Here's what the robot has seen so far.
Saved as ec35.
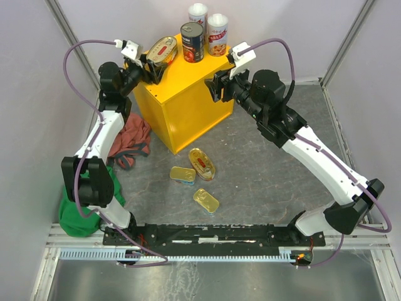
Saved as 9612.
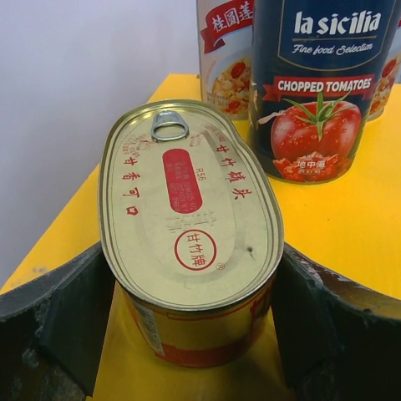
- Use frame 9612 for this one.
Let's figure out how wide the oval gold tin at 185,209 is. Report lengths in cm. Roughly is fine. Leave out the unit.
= 7
